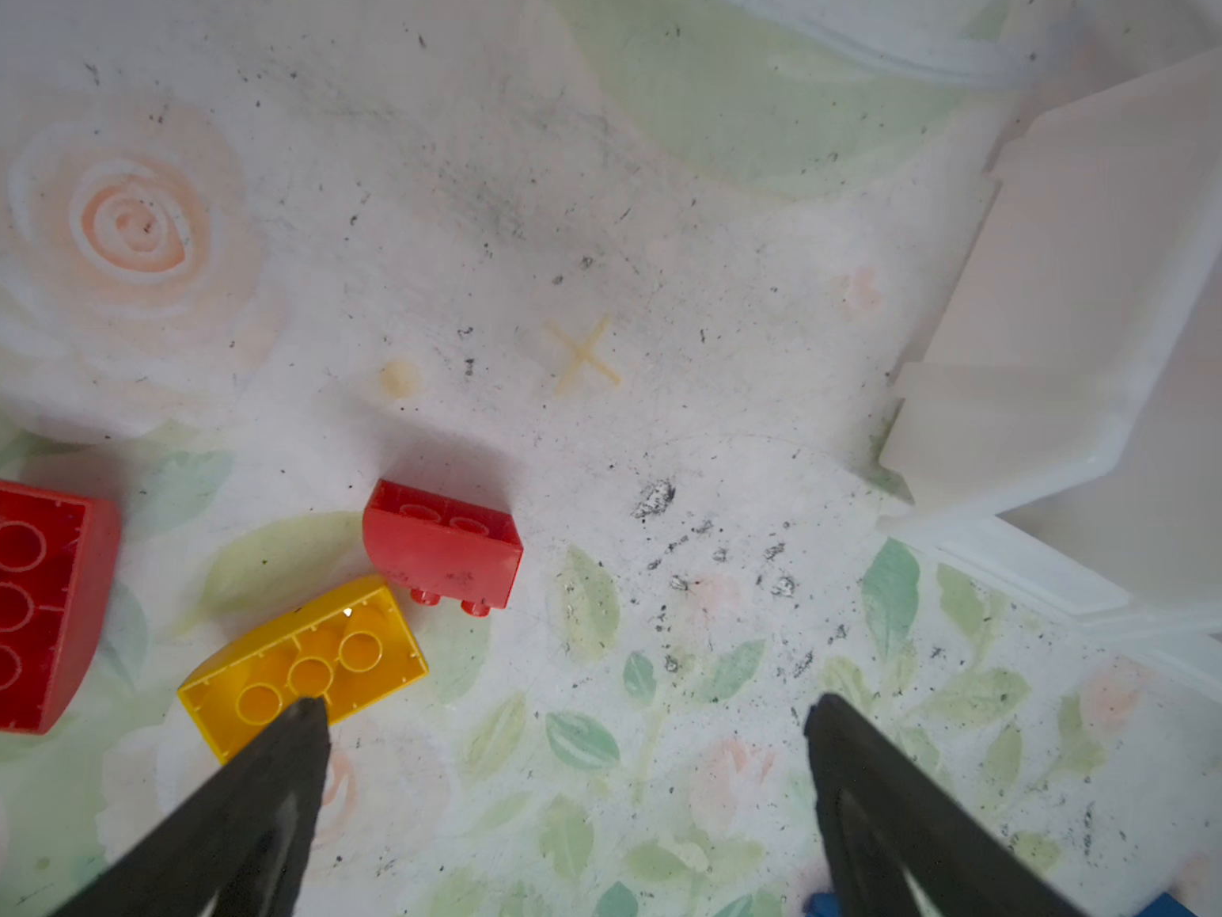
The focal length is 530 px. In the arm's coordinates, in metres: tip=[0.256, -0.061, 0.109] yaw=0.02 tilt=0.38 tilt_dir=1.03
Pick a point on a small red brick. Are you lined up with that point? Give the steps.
Small red brick: pixel (442, 546)
Where the gripper would land: (526, 572)
Offset right in the picture ≈ -0.025 m
Offset up in the picture ≈ 0.009 m
Picture right, in the arm's axes = (cos(yaw), sin(yaw)) = (cos(0.02), sin(0.02)) = (1.000, 0.020)
Picture up, in the arm's axes = (-sin(yaw), cos(yaw)) = (-0.020, 1.000)
Move = offset right * picture right + offset up * picture up = -0.025 * (1.000, 0.020) + 0.009 * (-0.020, 1.000) = (-0.025, 0.008) m
Target = tip + move = (0.256, -0.061) + (-0.025, 0.008) = (0.231, -0.053) m
Distance to move = sqrt((-0.025)^2 + 0.008^2) = 0.026 m
Lined up (within 0.02 m)? 0.026 >= 0.02, so no
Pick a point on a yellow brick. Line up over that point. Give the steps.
Yellow brick: pixel (303, 667)
Where the gripper would land: (526, 572)
Offset right in the picture ≈ -0.068 m
Offset up in the picture ≈ -0.027 m
Picture right, in the arm's axes = (cos(yaw), sin(yaw)) = (cos(0.02), sin(0.02)) = (1.000, 0.020)
Picture up, in the arm's axes = (-sin(yaw), cos(yaw)) = (-0.020, 1.000)
Move = offset right * picture right + offset up * picture up = -0.068 * (1.000, 0.020) + (-0.027) * (-0.020, 1.000) = (-0.067, -0.028) m
Target = tip + move = (0.256, -0.061) + (-0.067, -0.028) = (0.189, -0.089) m
Distance to move = sqrt((-0.067)^2 + (-0.028)^2) = 0.073 m
Lined up before moving (within 0.02 m)? 0.073 >= 0.02, so no
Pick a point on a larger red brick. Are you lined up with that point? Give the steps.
Larger red brick: pixel (11, 603)
Where the gripper would land: (526, 572)
Offset right in the picture ≈ -0.138 m
Offset up in the picture ≈ 0.000 m
Picture right, in the arm's axes = (cos(yaw), sin(yaw)) = (cos(0.02), sin(0.02)) = (1.000, 0.020)
Picture up, in the arm's axes = (-sin(yaw), cos(yaw)) = (-0.020, 1.000)
Move = offset right * picture right + offset up * picture up = -0.138 * (1.000, 0.020) + 0.000 * (-0.020, 1.000) = (-0.138, -0.003) m
Target = tip + move = (0.256, -0.061) + (-0.138, -0.003) = (0.118, -0.064) m
Distance to move = sqrt((-0.138)^2 + (-0.003)^2) = 0.138 m
Lined up (within 0.02 m)? 0.138 >= 0.02, so no
